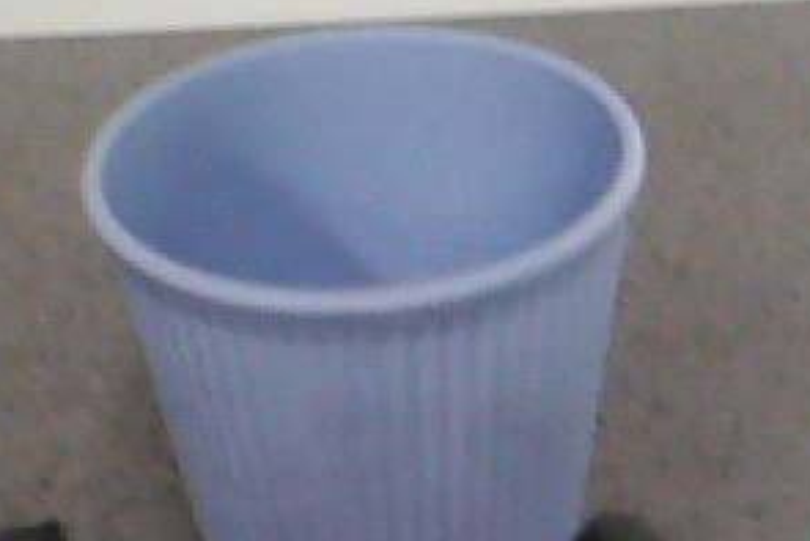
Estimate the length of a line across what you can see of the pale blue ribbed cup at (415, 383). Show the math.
Actual size ≈ 6.9 cm
Edge pixels: (181, 466), (611, 315)
Size in pixels = √((611 - 181)² + (466 - 315)²) = 456 px
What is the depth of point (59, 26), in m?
0.516
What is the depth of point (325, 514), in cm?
19.5
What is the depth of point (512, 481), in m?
0.195
